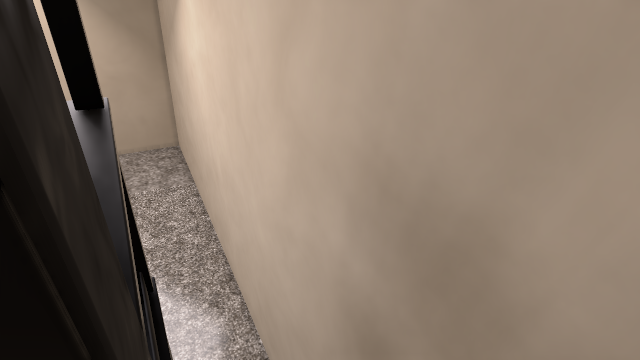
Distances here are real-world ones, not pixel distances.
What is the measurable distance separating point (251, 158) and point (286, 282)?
45.7 centimetres

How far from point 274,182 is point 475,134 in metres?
0.78

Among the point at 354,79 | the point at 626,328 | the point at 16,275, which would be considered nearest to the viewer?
the point at 16,275

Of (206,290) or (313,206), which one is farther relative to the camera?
(206,290)

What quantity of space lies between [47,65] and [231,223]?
6.048ft

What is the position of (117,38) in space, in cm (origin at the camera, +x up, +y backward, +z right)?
(104.7, -264.6, -149.8)

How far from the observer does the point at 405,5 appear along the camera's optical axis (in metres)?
0.49

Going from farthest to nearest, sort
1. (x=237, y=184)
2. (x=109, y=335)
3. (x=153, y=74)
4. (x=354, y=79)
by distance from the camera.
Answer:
1. (x=153, y=74)
2. (x=237, y=184)
3. (x=354, y=79)
4. (x=109, y=335)

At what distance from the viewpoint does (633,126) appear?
0.29 metres

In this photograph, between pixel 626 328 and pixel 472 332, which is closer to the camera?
pixel 626 328

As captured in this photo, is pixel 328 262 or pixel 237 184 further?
pixel 237 184

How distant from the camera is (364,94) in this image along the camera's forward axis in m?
0.61

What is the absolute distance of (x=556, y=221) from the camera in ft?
1.20

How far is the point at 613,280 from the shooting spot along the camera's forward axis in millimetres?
331

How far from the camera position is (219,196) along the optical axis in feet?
6.67

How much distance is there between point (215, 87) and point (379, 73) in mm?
1172

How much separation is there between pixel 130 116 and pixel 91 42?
616 millimetres

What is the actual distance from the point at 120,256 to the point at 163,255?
2.19 meters

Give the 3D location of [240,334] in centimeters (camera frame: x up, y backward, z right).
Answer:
(-79.5, -184.1, -40.9)

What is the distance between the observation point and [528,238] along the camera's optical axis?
39.8cm

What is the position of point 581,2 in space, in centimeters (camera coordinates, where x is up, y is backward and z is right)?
(15.3, -30.8, 22.5)

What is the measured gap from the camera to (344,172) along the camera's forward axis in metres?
0.73

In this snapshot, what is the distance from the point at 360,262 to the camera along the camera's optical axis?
74.6 cm
